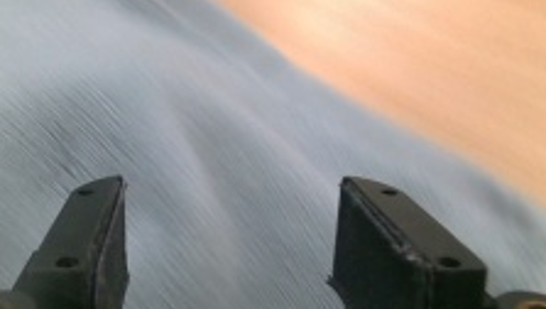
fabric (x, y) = (35,199)
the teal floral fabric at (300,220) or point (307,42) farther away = No teal floral fabric visible
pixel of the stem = No stem in this image
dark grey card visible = N
